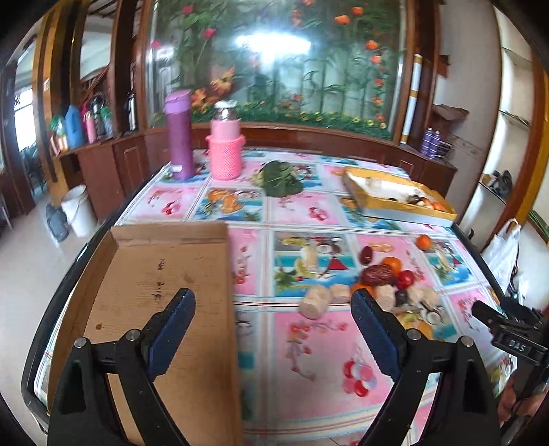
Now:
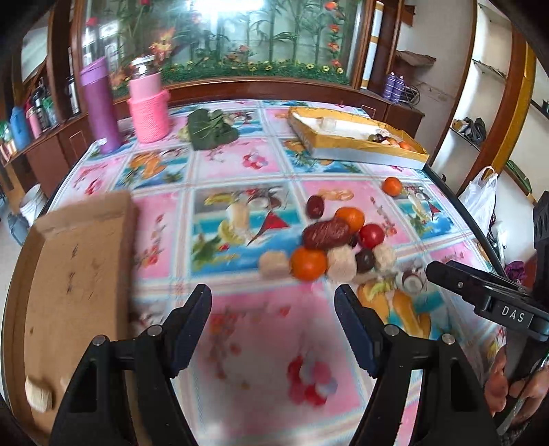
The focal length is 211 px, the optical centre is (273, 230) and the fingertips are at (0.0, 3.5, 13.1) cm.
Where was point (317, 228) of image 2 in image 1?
[372, 269]
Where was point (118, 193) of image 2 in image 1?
[214, 224]
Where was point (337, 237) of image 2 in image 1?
[385, 277]
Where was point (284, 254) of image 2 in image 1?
[345, 287]
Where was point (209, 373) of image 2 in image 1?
[286, 366]
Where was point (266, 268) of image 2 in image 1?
[332, 296]
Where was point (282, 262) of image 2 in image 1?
[344, 293]
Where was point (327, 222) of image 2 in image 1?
[378, 266]
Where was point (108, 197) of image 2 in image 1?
[202, 224]
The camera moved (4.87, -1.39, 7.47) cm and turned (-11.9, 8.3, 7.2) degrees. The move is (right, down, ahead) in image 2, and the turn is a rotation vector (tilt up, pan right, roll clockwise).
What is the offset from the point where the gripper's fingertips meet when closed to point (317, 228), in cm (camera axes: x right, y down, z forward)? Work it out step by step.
Match in image 1: (372, 269)
Lens distortion: too large to triangulate
Depth ≈ 17.3 cm
Right of the camera = (x - centre x) × depth / focal length = (317 - 273) × 17.3 / 211 = 3.6 cm
Down from the camera = (y - centre y) × depth / focal length = (228 - 230) × 17.3 / 211 = -0.2 cm
Offset = (right, down, depth) - fingertips = (3.6, -0.2, 17.3) - (0.0, 3.5, 13.1) = (3.6, -3.7, 4.2) cm
Between the fingers? no
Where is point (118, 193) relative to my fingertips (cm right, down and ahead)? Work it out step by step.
Match in image 1: (214, 224)
Lens distortion: too large to triangulate
Depth ≈ 20.0 cm
Right of the camera ≈ -18.5 cm
Down from the camera ≈ -4.5 cm
Offset = (right, down, depth) - fingertips = (-18.5, -4.5, 20.0) - (0.0, 3.5, 13.1) = (-18.5, -8.0, 6.9) cm
Between the fingers? no
